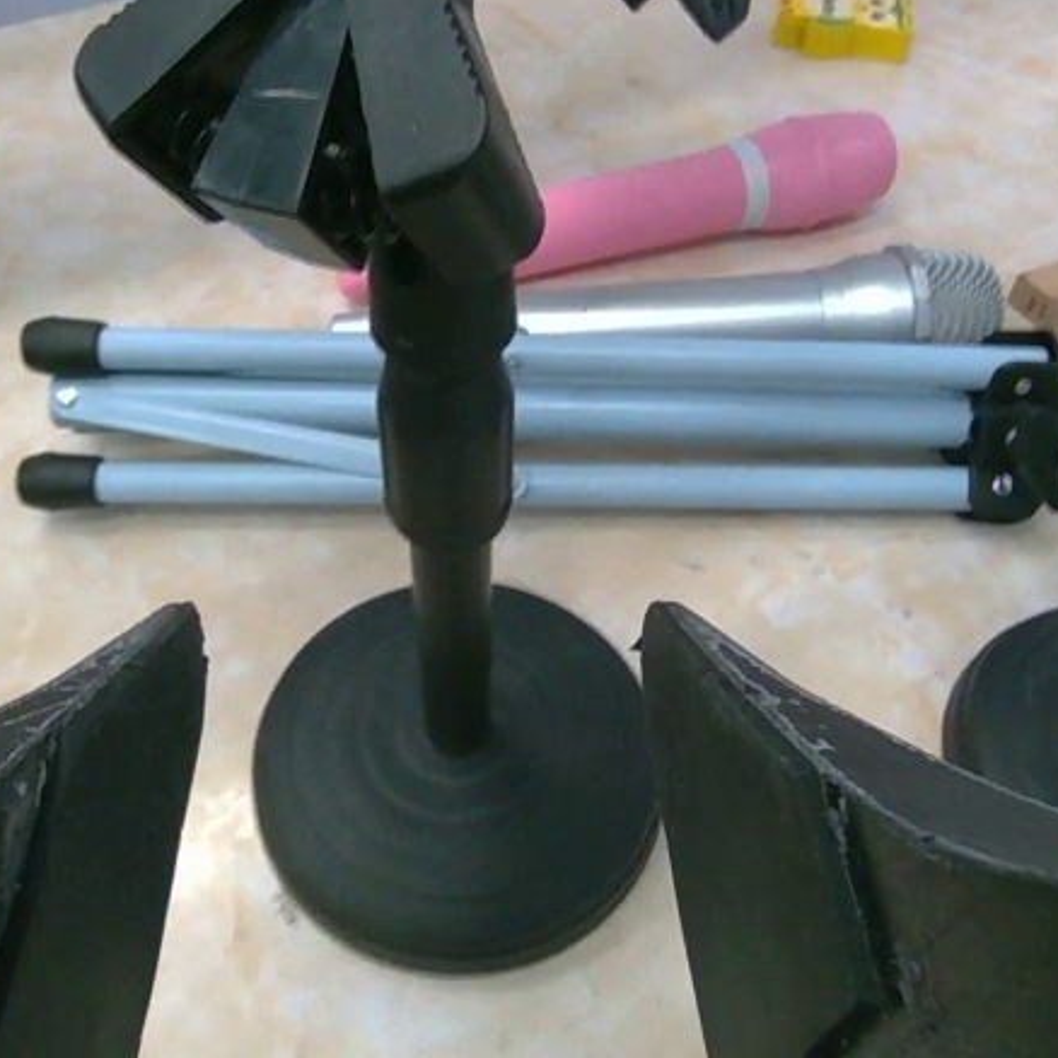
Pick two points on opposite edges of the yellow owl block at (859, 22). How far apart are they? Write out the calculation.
Actual size ≈ 6.8 cm
Edges: (779, 17), (912, 26)
Size in the image = √((912 − 779)² + (26 − 17)²) = 133 px
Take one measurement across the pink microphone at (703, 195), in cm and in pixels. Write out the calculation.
Actual size ≈ 3.5 cm
Edges: (696, 153), (711, 238)
Size in the image = √((711 − 696)² + (238 − 153)²) = 86 px
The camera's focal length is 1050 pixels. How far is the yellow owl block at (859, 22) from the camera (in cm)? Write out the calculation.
Depth = focal length × actual size ÷ size in the image = 1050 × 6.8 ÷ 133 = 53.7 cm
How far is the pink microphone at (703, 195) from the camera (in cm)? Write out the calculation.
Depth = focal length × actual size ÷ size in the image = 1050 × 3.5 ÷ 86 = 42.7 cm
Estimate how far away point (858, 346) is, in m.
0.318
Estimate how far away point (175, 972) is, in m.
0.250
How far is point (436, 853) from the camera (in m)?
0.254
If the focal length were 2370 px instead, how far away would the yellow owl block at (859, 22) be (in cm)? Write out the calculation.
Depth = focal length × actual size ÷ size in the image = 2370 × 6.8 ÷ 133 = 121.2 cm
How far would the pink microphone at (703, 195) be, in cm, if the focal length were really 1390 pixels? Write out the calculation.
Depth = focal length × actual size ÷ size in the image = 1390 × 3.5 ÷ 86 = 56.6 cm
